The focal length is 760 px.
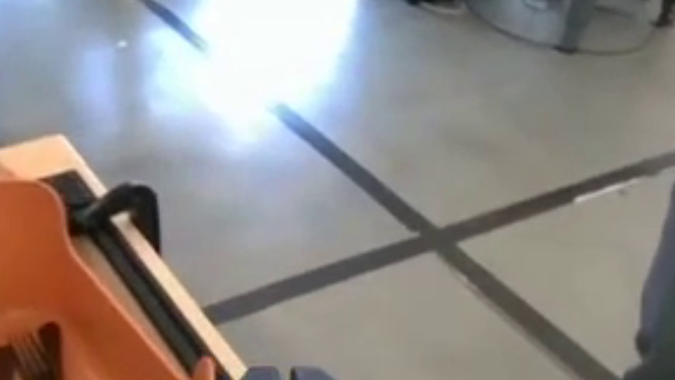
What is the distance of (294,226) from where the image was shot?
219.9 cm

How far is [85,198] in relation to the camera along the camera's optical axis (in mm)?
696

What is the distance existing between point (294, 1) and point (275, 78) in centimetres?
85.2

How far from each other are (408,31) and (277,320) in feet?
6.412

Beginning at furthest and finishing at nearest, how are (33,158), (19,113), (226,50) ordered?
(226,50), (19,113), (33,158)

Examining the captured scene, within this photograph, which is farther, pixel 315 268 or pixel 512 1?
pixel 512 1

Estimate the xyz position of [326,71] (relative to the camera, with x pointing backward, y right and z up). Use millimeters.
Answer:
(-3106, -54, 460)

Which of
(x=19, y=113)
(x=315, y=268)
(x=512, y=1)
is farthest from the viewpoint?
(x=512, y=1)

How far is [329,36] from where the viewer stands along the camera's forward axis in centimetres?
340.3

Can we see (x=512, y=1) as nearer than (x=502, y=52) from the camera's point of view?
No

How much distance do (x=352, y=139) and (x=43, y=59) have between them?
133.5 centimetres

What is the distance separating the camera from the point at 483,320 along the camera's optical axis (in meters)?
1.927

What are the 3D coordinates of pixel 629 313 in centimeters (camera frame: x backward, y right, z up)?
(-201.0, 72.1, -31.3)

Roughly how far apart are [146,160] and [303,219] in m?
0.588

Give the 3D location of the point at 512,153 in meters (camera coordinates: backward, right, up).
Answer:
(-2.659, 0.562, 0.113)

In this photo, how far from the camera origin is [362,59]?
321.3 centimetres

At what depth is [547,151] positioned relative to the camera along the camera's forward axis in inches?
105.95

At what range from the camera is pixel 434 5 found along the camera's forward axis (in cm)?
374.9

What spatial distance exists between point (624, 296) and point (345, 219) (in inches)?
29.84

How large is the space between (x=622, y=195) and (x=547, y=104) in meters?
0.610

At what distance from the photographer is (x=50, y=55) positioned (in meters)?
3.072

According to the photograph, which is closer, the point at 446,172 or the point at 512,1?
the point at 446,172

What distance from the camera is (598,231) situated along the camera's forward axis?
230.7cm
